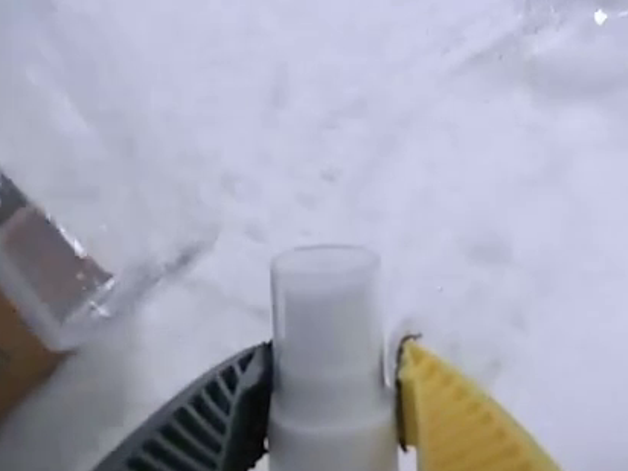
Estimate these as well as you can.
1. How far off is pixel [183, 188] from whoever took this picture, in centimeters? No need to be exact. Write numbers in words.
twenty-five centimetres
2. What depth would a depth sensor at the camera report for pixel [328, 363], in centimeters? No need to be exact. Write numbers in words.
twelve centimetres
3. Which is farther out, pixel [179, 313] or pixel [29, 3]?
pixel [179, 313]
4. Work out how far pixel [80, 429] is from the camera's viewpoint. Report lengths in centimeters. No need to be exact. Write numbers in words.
twenty-two centimetres
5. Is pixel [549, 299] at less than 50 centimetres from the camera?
yes
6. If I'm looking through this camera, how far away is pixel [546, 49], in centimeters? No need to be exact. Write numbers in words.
twenty-four centimetres
